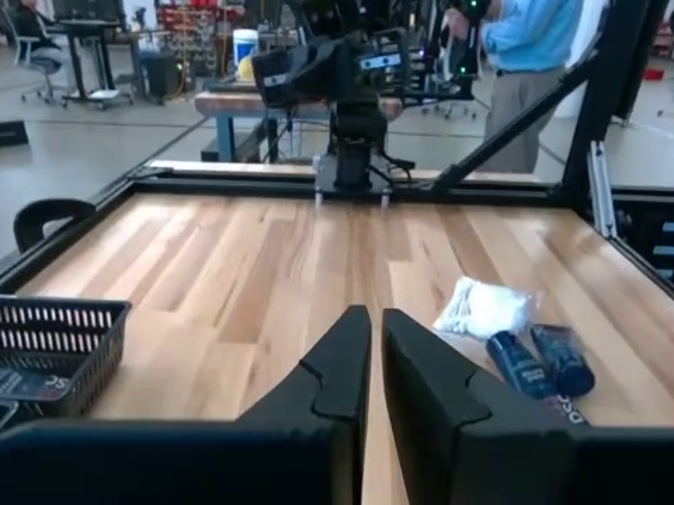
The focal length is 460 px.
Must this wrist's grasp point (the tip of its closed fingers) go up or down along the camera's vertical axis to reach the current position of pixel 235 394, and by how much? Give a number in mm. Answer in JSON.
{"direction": "down", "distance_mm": 95}

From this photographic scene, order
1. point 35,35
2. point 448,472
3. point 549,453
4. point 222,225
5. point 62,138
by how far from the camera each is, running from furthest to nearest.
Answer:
point 35,35, point 62,138, point 222,225, point 448,472, point 549,453

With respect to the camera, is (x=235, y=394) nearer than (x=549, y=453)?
No

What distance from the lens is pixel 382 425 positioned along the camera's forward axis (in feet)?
1.121

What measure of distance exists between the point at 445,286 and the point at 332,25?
1.037ft

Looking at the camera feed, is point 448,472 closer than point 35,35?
Yes

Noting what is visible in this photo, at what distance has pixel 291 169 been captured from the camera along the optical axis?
88.5 centimetres

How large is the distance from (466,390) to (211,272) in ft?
1.641

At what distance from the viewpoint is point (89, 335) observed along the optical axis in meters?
0.386

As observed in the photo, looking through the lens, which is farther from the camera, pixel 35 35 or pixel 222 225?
pixel 35 35

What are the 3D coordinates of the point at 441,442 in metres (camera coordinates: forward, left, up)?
(0.065, -0.015, -0.027)

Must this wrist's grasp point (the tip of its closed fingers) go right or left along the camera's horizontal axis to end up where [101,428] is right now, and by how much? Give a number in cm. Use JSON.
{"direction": "left", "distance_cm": 2.7}

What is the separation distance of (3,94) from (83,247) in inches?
233.37

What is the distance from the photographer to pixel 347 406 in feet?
0.205

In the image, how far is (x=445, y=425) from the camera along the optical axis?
6.2cm

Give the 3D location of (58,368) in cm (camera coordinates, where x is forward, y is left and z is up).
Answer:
(38.1, 23.7, -9.9)

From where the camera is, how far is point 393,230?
65.3 centimetres

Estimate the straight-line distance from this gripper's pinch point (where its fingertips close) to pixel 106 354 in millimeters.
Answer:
316

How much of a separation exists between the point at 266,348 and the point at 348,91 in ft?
0.914

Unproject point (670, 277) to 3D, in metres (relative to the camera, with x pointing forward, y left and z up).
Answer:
(0.777, -0.572, -0.042)

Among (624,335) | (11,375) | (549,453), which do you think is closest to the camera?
(549,453)

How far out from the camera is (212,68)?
4861mm

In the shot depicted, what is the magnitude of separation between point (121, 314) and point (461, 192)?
22.00 inches

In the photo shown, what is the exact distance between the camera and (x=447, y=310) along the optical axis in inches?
18.26

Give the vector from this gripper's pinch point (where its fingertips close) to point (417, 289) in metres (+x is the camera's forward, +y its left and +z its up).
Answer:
(0.406, -0.082, -0.022)

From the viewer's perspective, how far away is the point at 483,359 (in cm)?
41.1

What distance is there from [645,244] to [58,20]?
17.934 ft
